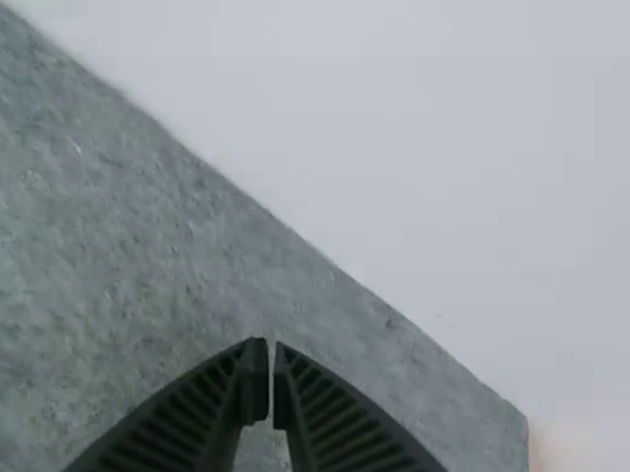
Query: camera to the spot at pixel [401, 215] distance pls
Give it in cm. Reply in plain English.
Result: The spot at pixel [401, 215] sits 30.4 centimetres from the camera.
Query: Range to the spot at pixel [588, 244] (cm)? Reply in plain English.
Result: The range from the camera to the spot at pixel [588, 244] is 28.9 centimetres.
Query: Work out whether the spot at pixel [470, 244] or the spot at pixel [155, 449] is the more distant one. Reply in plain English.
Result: Comparing the spot at pixel [155, 449] and the spot at pixel [470, 244], the more distant object is the spot at pixel [470, 244].
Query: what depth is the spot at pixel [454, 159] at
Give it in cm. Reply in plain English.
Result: The estimated depth of the spot at pixel [454, 159] from the camera is 26.8 centimetres.
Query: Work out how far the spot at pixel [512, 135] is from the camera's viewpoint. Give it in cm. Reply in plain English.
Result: The scene depth at the spot at pixel [512, 135] is 25.0 centimetres.
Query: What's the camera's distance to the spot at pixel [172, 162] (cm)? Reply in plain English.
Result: The distance between the lens and the spot at pixel [172, 162] is 27.4 centimetres.
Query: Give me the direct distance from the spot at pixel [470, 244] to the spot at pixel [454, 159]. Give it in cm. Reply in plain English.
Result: A straight line from the spot at pixel [470, 244] to the spot at pixel [454, 159] would be 6.3 centimetres long.
